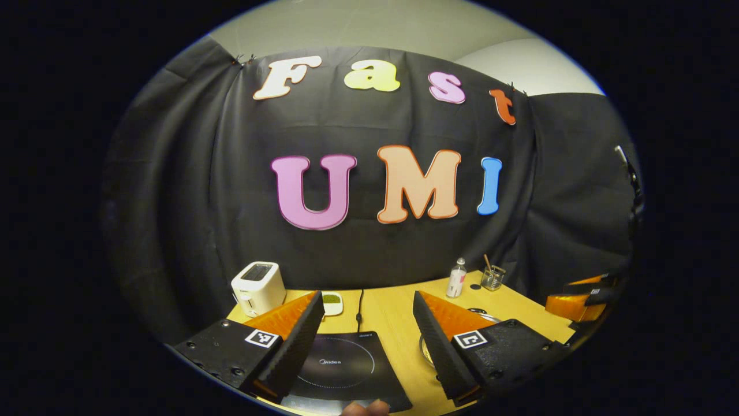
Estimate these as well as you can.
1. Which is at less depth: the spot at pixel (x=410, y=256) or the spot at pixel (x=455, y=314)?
The spot at pixel (x=455, y=314).
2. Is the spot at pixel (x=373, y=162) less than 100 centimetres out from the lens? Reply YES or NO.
YES.
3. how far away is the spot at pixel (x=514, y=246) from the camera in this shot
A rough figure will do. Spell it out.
Eighty-three centimetres.
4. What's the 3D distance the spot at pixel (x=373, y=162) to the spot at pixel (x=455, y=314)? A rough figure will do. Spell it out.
Fifty-eight centimetres.
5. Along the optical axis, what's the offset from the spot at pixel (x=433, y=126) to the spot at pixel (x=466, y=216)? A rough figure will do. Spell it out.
Ten centimetres.
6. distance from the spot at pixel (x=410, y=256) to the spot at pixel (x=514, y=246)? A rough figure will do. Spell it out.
Sixty-nine centimetres.
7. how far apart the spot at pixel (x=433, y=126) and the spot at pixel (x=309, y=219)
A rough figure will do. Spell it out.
Sixty-one centimetres.
